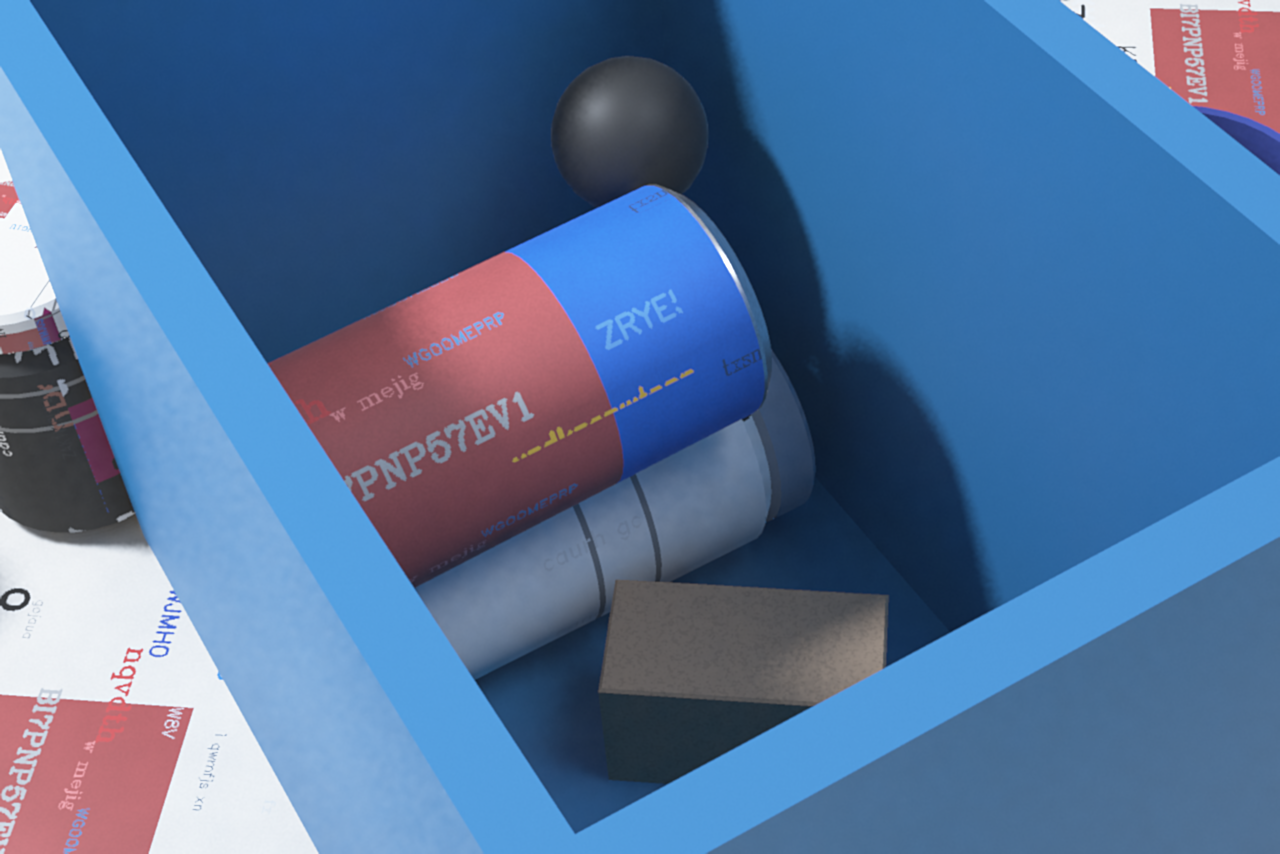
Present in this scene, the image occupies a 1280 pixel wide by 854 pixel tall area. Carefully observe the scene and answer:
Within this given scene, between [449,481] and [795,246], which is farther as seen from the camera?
[795,246]

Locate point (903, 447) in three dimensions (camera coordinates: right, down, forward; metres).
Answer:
(0.073, 0.006, 0.569)

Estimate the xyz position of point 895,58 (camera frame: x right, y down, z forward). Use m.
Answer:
(0.060, -0.087, 0.482)

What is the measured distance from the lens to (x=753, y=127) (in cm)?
56.8

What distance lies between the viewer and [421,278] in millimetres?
609

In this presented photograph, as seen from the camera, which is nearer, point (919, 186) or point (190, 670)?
point (919, 186)

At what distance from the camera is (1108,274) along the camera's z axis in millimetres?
440

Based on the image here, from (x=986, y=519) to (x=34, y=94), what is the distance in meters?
0.26

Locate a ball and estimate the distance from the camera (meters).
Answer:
[628, 130], 0.536 meters

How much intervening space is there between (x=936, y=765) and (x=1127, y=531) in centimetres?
16.9

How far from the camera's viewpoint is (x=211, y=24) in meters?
0.51

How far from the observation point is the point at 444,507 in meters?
0.49

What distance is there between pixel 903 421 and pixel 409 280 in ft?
0.50

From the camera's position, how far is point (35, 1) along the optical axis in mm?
484

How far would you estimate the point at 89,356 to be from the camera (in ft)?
1.78

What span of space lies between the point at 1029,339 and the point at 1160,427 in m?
0.05

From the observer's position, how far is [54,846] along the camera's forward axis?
565 millimetres

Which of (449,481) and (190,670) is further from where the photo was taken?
(190,670)
